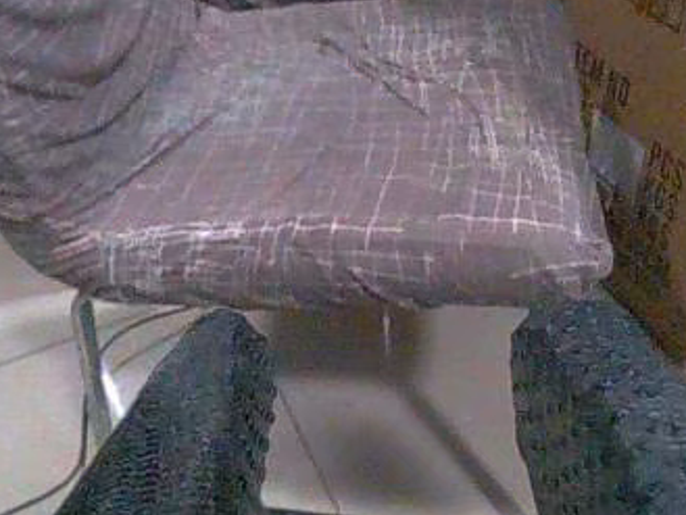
What is the true 3D distance from pixel x=493, y=207 to pixel x=9, y=418? Give it in centimetres. Digits only.
=> 71.1
What's the z-distance of pixel x=428, y=242 from the camera? Give it in centimetres. Digits only.
=> 61.0
Please tell me the depth of pixel x=9, y=418 as seen from the camera. Give it in centimetres. Digits only.
=> 104.3
